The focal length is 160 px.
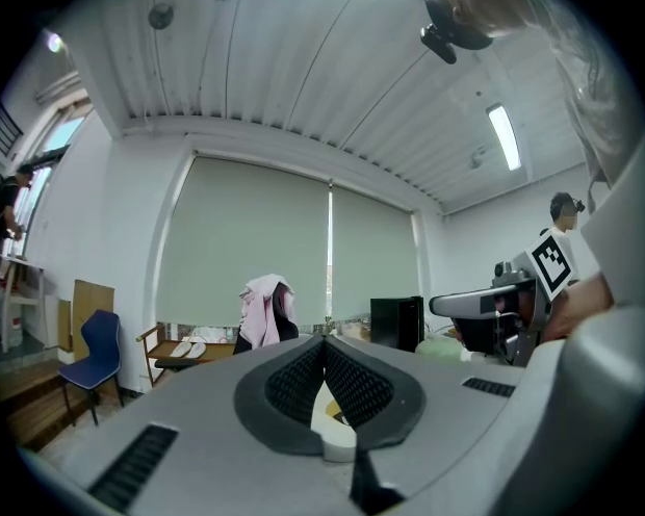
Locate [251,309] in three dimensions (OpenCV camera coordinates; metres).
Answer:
(-0.341, 0.247, 0.696)

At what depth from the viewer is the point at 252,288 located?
2.488 feet

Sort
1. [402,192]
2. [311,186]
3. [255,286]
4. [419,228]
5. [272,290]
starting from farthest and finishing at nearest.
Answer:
[419,228] > [402,192] > [311,186] > [255,286] > [272,290]

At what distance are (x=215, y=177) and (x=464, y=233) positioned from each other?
176.92 inches

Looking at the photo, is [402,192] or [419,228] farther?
[419,228]

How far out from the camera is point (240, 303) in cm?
139.1

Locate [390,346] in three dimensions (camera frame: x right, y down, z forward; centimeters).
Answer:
(67.0, 87.6, 135.6)

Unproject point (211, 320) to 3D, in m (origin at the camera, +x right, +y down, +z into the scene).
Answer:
(-1.042, 0.594, 1.242)

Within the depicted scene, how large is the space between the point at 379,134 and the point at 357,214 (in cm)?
111.7

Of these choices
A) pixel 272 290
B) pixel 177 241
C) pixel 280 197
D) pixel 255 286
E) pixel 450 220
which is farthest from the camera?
pixel 450 220

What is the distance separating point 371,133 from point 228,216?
1.962 m

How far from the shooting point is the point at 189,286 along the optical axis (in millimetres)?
1208

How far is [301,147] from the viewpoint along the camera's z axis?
168.9cm

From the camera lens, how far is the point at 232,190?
1.529m

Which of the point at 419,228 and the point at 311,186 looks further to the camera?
the point at 419,228

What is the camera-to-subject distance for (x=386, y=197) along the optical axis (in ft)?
7.953

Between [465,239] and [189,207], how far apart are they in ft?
15.340

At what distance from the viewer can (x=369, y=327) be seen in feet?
6.287

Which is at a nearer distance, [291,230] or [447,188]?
[291,230]

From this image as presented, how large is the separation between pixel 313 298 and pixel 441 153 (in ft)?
8.854

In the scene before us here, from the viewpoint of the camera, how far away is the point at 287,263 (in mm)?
1658

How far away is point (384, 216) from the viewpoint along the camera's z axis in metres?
2.451

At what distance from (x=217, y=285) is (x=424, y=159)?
3.145 metres
